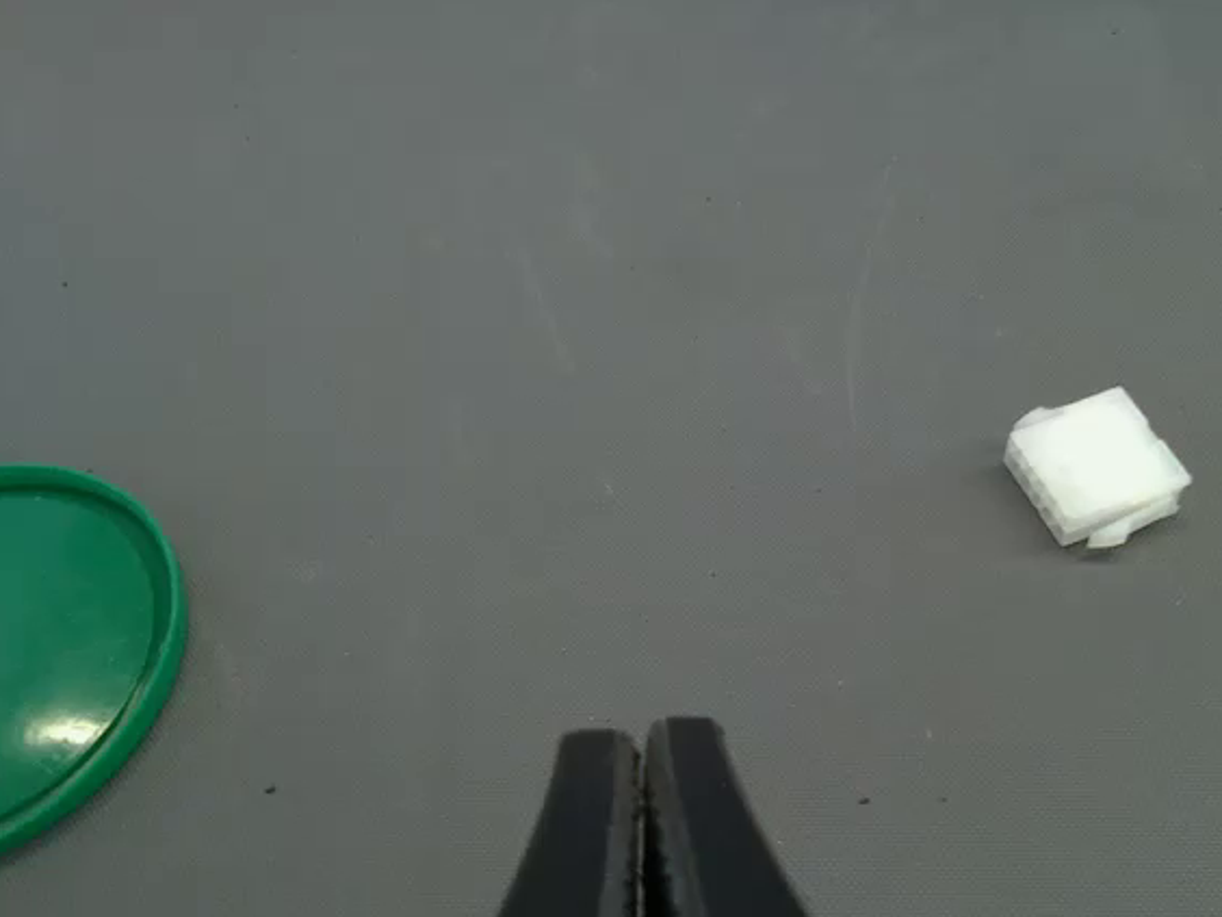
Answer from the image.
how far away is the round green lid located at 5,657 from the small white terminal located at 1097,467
21 centimeters.

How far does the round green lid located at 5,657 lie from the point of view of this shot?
26 centimeters.

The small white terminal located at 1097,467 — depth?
25 centimeters.

